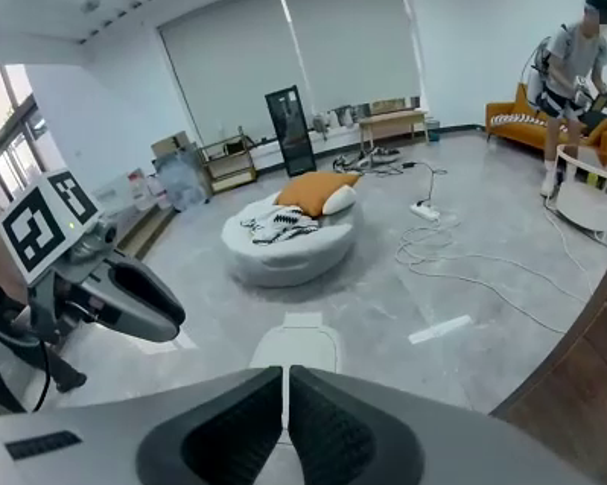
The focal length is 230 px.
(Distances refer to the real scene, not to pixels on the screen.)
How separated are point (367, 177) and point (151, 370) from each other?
2.455m

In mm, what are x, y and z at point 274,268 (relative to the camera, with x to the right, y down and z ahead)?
(-145, 130, 1145)

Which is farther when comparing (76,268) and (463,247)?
(463,247)

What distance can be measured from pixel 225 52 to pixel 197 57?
0.423 meters

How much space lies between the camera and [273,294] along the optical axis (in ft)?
4.150

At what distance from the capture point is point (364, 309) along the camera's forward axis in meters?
1.039

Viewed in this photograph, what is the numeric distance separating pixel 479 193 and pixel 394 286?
49.70 inches

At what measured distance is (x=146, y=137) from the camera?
290.9 centimetres

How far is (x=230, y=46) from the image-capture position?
2613 millimetres

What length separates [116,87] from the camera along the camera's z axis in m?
2.434

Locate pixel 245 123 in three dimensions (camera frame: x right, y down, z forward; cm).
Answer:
(-84.4, -178.8, 319.7)

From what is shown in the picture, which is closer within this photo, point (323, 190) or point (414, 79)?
point (323, 190)

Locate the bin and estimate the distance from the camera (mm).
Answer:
(292, 341), 522 mm

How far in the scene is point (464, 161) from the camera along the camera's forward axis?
2206mm

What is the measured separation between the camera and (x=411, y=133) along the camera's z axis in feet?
10.715

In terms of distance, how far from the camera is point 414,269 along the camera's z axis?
1165 mm

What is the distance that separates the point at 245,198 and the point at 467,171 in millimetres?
2453

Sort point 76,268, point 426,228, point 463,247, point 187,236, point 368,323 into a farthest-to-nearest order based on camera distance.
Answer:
point 187,236, point 426,228, point 463,247, point 368,323, point 76,268
